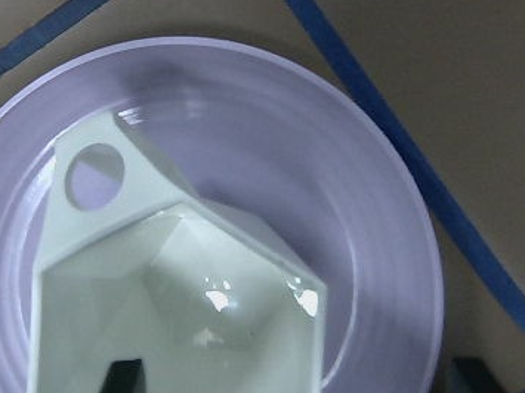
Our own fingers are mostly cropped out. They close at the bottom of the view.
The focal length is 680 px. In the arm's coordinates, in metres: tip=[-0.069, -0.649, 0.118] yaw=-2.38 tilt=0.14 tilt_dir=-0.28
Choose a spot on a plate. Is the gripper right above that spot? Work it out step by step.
Plate: pixel (269, 142)
Going straight down, the gripper lands at: (301, 341)
Gap right in the picture ≈ -0.013 m
Gap up in the picture ≈ 0.058 m
Picture right, in the arm's axes = (cos(yaw), sin(yaw)) = (cos(-2.38), sin(-2.38)) = (-0.724, -0.690)
Picture up, in the arm's axes = (-sin(yaw), cos(yaw)) = (0.690, -0.724)
Move = gap right × picture right + gap up × picture up = -0.013 × (-0.724, -0.690) + 0.058 × (0.690, -0.724) = (0.049, -0.033) m
Goal = tip + move = (-0.069, -0.649) + (0.049, -0.033) = (-0.020, -0.682) m
Length of the move = √(0.049² + (-0.033)²) = 0.059 m
Lined up (within 0.02 m)? 0.059 ≥ 0.02, so no
